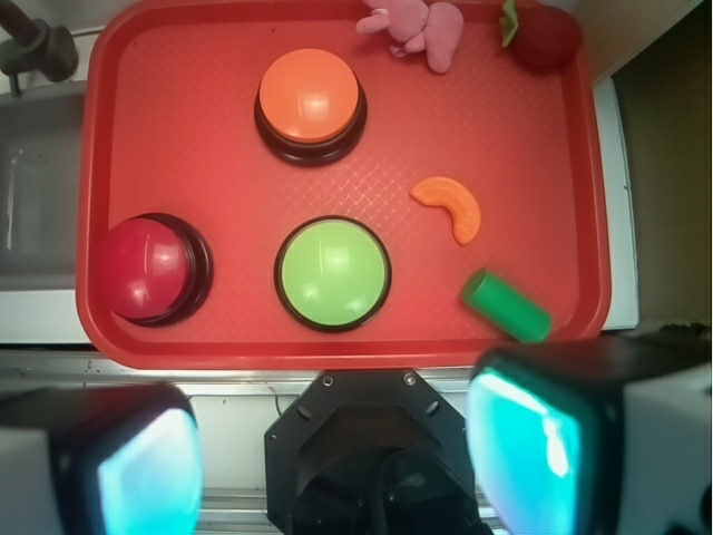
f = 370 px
The spot at pixel (570,87) lies at roughly 29.0 cm from the camera.
Measured point to point, the spot at pixel (262,483) and the spot at pixel (588,317) are 28.4 cm apart.
The Euclidean distance from the spot at pixel (304,163) to the spot at pixel (359,169) measures 4.3 cm.
The distance between the lens and the spot at pixel (304,163) is 27.9 cm.
Looking through the camera, the spot at pixel (262,483) is about 27.4 cm away.
Measured from the camera, the spot at pixel (299,108) is 25.5 cm away.
From where the picture was taken, the spot at pixel (359,169) is about 28.6 cm away.
The estimated depth of the spot at pixel (412,132) from the camera is 28.8 cm.
